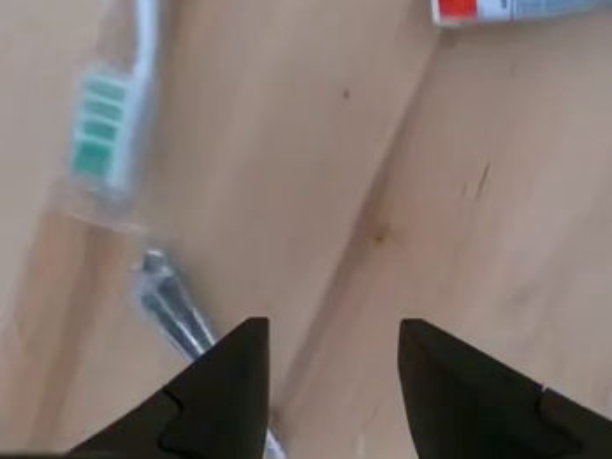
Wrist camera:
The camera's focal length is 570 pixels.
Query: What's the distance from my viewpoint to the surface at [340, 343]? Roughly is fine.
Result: 18 cm
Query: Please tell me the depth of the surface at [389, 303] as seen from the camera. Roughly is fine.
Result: 18 cm
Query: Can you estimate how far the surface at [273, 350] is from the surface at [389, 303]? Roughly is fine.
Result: 4 cm
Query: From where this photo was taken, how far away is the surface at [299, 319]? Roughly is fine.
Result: 18 cm
